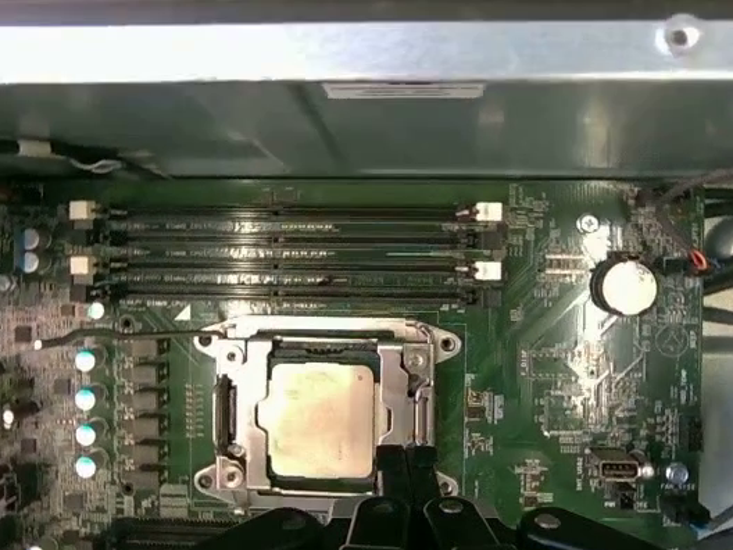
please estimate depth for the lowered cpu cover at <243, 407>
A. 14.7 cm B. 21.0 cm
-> B
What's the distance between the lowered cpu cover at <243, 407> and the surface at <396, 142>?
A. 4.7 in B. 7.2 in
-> A
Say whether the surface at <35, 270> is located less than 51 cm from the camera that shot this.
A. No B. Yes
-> B
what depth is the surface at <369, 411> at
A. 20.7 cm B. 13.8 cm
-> A
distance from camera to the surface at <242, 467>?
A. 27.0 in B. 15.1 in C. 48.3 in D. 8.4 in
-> D
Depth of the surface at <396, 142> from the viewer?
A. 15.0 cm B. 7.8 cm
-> A
